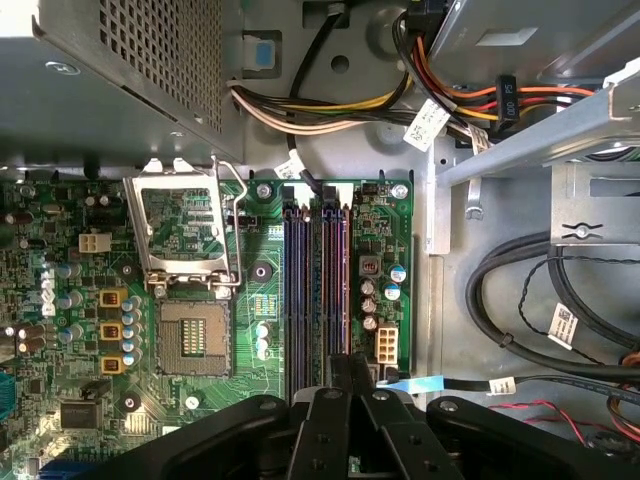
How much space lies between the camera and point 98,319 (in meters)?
0.220

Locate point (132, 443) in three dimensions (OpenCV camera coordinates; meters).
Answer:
(-0.107, 0.114, 0.223)

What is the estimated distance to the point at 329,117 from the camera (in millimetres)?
208

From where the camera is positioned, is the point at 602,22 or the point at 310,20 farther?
the point at 310,20

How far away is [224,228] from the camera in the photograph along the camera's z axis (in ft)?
0.642

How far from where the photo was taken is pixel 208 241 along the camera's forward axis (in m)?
0.215

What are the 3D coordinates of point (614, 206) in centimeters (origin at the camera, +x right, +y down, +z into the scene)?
(12.3, -1.6, 16.4)

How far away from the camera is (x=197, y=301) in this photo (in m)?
0.216

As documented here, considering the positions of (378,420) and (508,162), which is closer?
(378,420)

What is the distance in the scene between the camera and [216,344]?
0.216 metres

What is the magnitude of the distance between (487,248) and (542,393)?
87 millimetres

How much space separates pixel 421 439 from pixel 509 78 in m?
0.167

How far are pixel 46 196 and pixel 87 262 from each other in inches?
1.70

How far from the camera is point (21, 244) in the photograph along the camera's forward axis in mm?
208

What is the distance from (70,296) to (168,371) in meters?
0.067

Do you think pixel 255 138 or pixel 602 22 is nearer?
pixel 602 22

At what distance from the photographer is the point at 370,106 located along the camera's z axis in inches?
8.19
